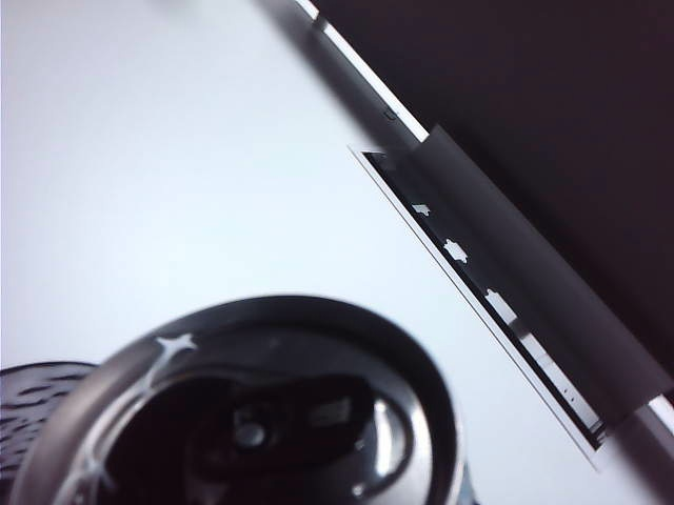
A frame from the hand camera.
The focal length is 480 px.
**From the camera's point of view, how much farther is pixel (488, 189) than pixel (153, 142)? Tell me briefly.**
The camera's distance to pixel (488, 189) is greater than its distance to pixel (153, 142) by 6.5 inches.

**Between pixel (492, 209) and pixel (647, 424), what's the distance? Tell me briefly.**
The segment joining pixel (492, 209) and pixel (647, 424) has a length of 10.3 inches.

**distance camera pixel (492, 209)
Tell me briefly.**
From the lens, pixel (492, 209) is about 21.1 inches away.

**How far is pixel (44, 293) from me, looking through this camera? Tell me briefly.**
The z-distance from the camera to pixel (44, 293) is 9.8 inches.

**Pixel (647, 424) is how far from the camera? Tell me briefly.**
Along the camera's viewing axis, pixel (647, 424) is 18.5 inches out.

